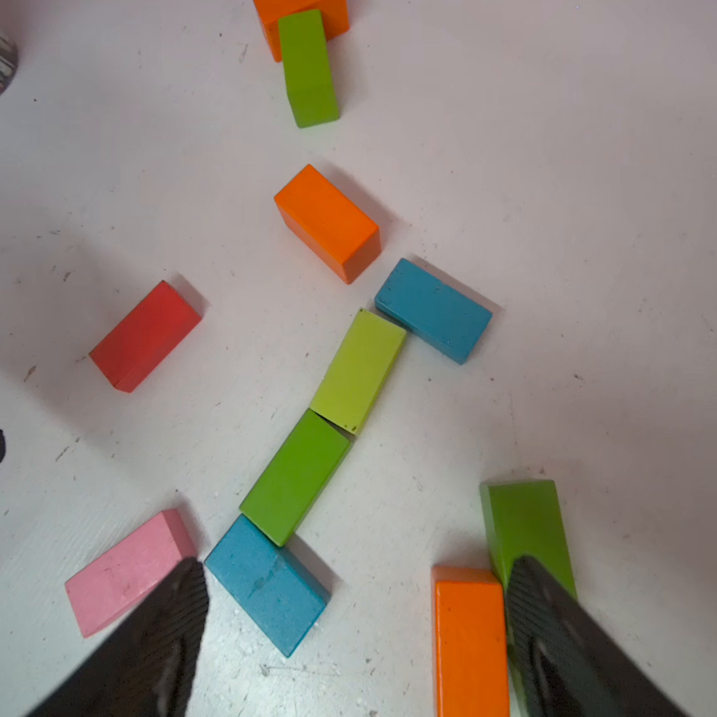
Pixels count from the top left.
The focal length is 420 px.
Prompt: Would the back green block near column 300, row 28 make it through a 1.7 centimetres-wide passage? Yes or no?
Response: no

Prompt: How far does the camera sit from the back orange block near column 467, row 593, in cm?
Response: ~18.2 centimetres

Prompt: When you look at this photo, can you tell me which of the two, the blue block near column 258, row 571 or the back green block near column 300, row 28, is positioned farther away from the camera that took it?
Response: the back green block

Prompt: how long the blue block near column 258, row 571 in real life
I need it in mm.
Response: ~59 millimetres

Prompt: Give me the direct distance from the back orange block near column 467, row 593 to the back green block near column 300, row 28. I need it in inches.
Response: ~12.6 inches

